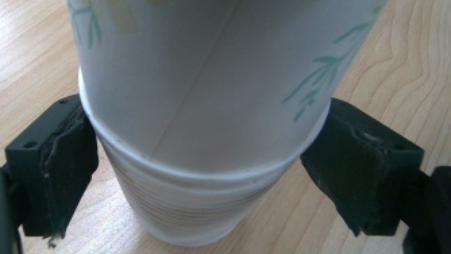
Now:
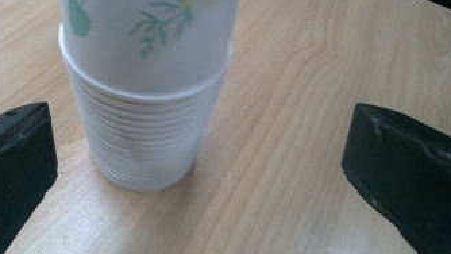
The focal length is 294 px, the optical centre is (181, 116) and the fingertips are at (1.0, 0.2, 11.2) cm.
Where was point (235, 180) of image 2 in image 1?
[296, 235]
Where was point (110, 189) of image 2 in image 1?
[149, 241]
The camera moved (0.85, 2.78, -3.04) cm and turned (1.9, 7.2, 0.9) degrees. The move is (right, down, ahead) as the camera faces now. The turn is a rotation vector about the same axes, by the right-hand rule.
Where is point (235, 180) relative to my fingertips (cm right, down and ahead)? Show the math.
Match in image 1: (296, 235)
Lens distortion: small
With the camera's turn undone = (296, 235) rotated by (-1.9, -7.2, -0.9) degrees = (258, 240)
Parallax in y = 240 − 180 = 60 px
Pixels from centre = 240 − 116 = 124 px
Depth = (focal length × move down − pixels from centre × move ahead) ÷ parallax = (294 × 2.78 − 124 × (-3.04)) ÷ 60 = (817.32 − (-376.96)) ÷ 60 = 1194.28 ÷ 60 = 19.9 cm
Right of the camera = (x − centre x) × depth ÷ focal length = (235 − 181) × 19.9 ÷ 294 = 3.7 cm
Down from the camera = (y − centre y) × depth ÷ focal length = (180 − 116) × 19.9 ÷ 294 = 4.3 cm
From the fingertips = (right, down, depth) − fingertips = (3.7, 4.3, 19.9) − (1.0, 0.2, 11.2) = (2.7, 4.1, 8.7) cm
Between the fingers? no
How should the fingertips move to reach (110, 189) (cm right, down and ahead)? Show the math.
Match in image 1: (149, 241)
Lens distortion: small
With the camera's turn undone = (149, 241) rotated by (-1.9, -7.2, -0.9) degrees = (112, 256)
Parallax in y = 256 − 189 = 67 px
Pixels from centre = 256 − 116 = 140 px
Depth = (focal length × move down − pixels from centre × move ahead) ÷ parallax = (294 × 2.78 − 140 × (-3.04)) ÷ 67 = (817.32 − (-425.6)) ÷ 67 = 1242.92 ÷ 67 = 18.6 cm
Right of the camera = (x − centre x) × depth ÷ focal length = (110 − 181) × 18.6 ÷ 294 = -4.5 cm
Down from the camera = (y − centre y) × depth ÷ focal length = (189 − 116) × 18.6 ÷ 294 = 4.6 cm
From the fingertips = (right, down, depth) − fingertips = (-4.5, 4.6, 18.6) − (1.0, 0.2, 11.2) = (-5.5, 4.4, 7.4) cm
Between the fingers? no
